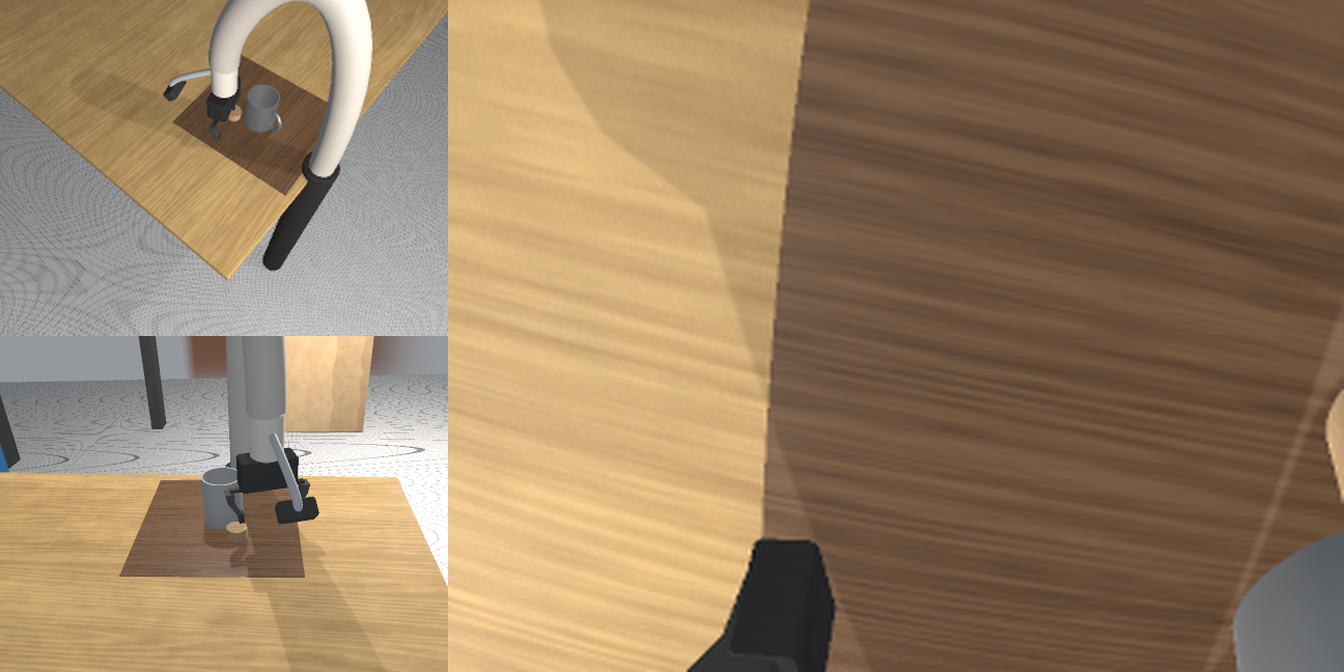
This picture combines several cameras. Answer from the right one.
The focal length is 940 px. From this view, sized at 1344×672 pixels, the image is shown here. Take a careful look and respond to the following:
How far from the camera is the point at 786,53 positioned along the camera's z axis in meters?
0.122

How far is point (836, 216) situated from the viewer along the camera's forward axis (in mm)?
137

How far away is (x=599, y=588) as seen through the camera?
224 mm

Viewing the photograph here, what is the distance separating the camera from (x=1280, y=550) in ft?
0.592
